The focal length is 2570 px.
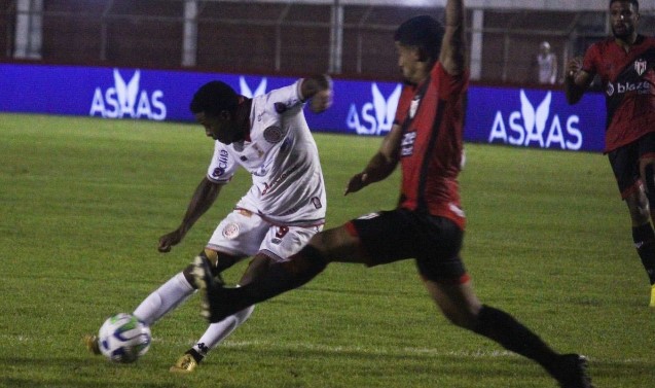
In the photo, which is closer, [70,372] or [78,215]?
[70,372]

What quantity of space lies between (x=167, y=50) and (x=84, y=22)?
99.5 inches

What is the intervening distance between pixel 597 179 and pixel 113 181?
1066 centimetres

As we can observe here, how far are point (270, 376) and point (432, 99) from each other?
8.53 feet

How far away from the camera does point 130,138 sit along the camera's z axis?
53.3 m

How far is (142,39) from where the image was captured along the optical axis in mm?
75000

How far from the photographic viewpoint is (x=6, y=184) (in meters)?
34.8

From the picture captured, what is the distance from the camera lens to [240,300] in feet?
38.5

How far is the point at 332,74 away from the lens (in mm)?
64812

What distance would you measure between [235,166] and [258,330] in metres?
2.17

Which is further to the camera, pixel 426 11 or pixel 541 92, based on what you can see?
pixel 426 11

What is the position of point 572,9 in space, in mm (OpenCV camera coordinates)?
(6392, -4807, 67187)

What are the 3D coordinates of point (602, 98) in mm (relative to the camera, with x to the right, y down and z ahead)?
(5770, -2010, 54062)

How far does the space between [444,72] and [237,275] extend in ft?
33.1

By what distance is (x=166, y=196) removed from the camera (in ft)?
110

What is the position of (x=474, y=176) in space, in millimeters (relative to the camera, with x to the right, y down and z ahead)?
(2431, -289, 42531)

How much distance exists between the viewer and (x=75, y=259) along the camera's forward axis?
22484 mm

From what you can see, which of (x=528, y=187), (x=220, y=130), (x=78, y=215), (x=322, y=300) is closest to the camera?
(x=220, y=130)

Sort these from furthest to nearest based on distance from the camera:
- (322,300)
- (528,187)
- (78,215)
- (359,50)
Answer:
(359,50) > (528,187) > (78,215) > (322,300)

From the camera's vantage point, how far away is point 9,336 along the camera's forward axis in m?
15.7

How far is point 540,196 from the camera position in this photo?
123ft

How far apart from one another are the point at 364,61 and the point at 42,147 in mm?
23101

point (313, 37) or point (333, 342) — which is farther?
point (313, 37)
